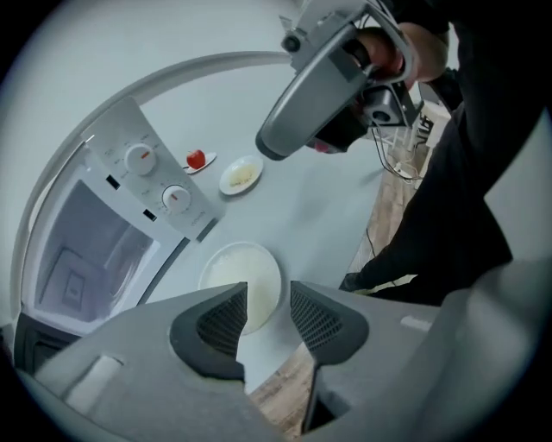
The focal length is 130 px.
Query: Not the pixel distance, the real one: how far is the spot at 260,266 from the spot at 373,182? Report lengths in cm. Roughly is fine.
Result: about 25 cm
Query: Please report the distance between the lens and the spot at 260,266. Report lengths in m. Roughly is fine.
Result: about 0.18 m
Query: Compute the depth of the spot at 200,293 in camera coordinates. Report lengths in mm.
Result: about 77 mm
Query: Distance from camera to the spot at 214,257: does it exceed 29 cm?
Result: no
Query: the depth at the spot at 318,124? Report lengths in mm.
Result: about 57 mm
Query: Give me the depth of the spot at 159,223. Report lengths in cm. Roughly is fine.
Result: about 19 cm
